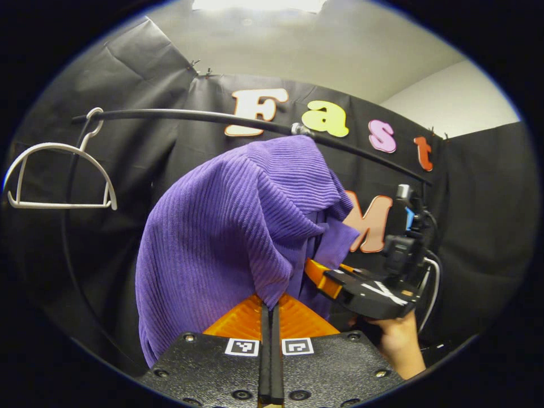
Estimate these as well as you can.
Taking 10 inches as the threshold, is the spot at (393,156) beyond it from the camera? Reply YES or NO.
Answer:
YES
Depth estimate for the black rail at (191,116), please.
Answer:
Maybe 8.4 inches.
Compute the depth of the spot at (253,124) in camera coordinates.
Answer:
Depth: 9.6 inches.
depth from camera for the spot at (269,281)
Answer:
Looks like 4.6 inches.
If I'm looking through this camera, how far away is the spot at (130,218)?
Answer:
Its depth is about 19.8 inches.
Tell me the distance from the camera to the spot at (287,109).
Answer:
Roughly 28.9 inches from the viewpoint.
is the spot at (265,305) nearer to camera compared to the spot at (183,150)
Reply YES or NO.
Answer:
YES
What's the distance between the black rail at (191,116) and the spot at (269,281)?
Answer:
Roughly 9.9 inches in a straight line.
